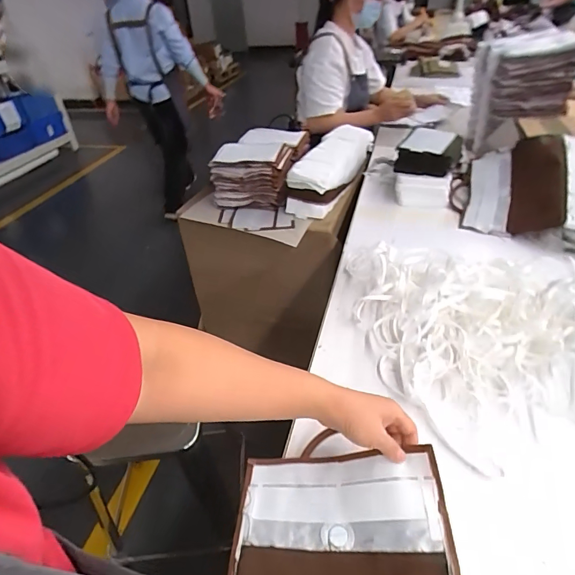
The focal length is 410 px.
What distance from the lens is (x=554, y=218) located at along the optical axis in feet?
2.76

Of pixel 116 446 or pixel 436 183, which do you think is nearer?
pixel 116 446

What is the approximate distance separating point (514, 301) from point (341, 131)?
2.858 feet

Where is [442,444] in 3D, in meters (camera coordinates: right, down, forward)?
(0.208, 0.211, 0.555)

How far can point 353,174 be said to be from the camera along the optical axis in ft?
4.02

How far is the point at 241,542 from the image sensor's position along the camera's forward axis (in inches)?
18.13

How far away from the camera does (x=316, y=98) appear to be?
169.0cm

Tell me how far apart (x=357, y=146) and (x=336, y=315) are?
723 millimetres

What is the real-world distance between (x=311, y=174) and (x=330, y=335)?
19.62 inches

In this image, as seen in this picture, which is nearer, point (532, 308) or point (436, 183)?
point (532, 308)

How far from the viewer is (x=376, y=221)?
1.06 metres

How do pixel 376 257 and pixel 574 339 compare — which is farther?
pixel 376 257

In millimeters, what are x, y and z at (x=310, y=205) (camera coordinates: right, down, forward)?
(63, -229, 1131)

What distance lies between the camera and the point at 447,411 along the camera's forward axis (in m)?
0.58

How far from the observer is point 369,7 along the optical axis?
1.41 meters

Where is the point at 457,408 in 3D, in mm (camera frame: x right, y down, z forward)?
(242, 172, 586)

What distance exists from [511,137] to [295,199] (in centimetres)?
56.6

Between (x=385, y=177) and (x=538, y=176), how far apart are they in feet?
1.50

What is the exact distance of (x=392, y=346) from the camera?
66.2 cm

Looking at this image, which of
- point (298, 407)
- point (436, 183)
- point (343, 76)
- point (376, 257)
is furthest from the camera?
point (343, 76)

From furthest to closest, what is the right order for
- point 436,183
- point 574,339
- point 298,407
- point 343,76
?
point 343,76 → point 436,183 → point 574,339 → point 298,407

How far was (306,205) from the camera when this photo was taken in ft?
3.71

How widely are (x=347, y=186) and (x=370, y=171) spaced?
137 millimetres
